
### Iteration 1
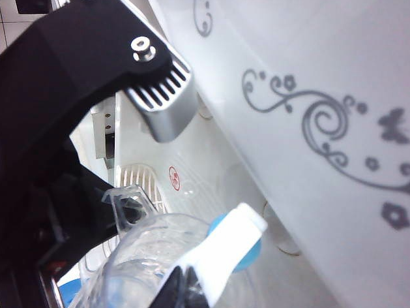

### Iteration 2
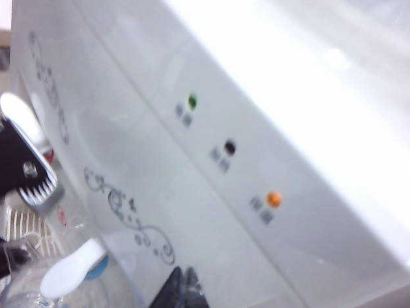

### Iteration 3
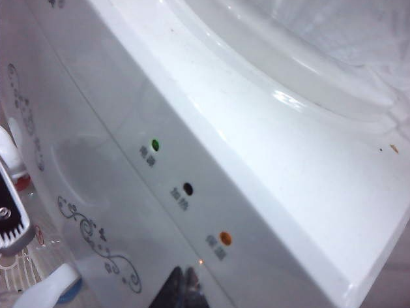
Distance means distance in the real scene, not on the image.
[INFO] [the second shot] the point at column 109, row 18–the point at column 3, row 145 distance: 0.106 m
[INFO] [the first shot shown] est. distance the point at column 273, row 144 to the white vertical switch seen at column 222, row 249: 0.040 m
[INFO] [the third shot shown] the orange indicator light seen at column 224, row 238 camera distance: 0.110 m
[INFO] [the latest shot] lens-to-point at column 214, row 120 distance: 0.115 m
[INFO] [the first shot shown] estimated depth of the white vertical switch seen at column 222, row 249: 0.103 m
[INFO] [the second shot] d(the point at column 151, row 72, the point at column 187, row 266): 0.091 m
